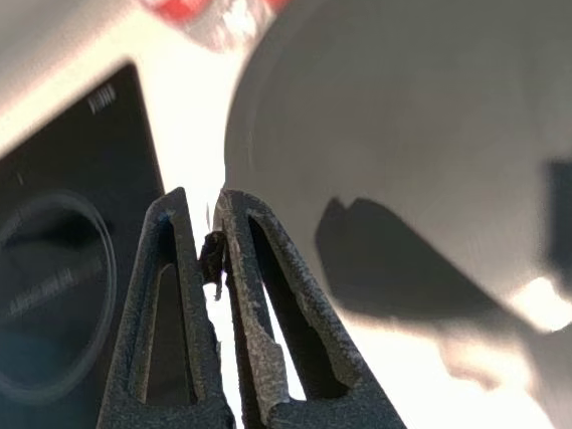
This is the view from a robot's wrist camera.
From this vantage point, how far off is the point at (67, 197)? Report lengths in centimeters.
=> about 56.7 centimeters
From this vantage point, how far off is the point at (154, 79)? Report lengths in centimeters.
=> about 55.2 centimeters
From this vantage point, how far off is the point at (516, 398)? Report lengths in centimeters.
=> about 35.8 centimeters
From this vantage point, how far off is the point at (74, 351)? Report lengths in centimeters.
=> about 51.6 centimeters
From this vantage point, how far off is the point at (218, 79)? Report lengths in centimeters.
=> about 51.5 centimeters
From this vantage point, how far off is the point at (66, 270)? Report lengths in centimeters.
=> about 54.4 centimeters
